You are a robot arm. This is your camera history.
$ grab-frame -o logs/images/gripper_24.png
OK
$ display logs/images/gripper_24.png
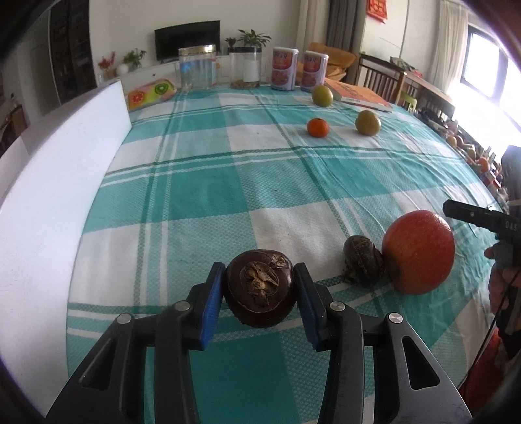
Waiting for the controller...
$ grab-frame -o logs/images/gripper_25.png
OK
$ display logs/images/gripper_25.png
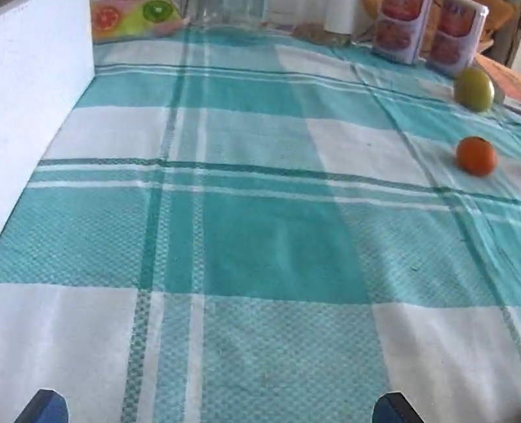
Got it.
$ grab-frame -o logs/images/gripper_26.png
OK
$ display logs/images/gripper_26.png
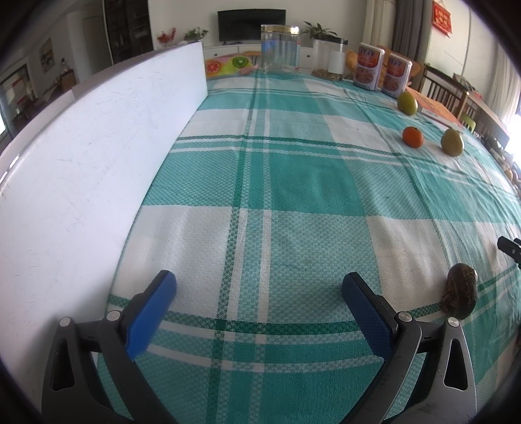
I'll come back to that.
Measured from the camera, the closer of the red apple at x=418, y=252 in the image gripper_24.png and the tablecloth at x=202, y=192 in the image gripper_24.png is the red apple.
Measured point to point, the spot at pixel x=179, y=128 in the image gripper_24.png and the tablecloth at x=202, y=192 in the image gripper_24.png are 169 mm apart.
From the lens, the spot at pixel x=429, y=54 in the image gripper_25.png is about 523 mm away.
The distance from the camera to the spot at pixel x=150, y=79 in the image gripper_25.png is 336 mm.
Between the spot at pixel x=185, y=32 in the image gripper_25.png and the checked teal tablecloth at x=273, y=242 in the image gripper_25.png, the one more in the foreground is the checked teal tablecloth at x=273, y=242 in the image gripper_25.png.
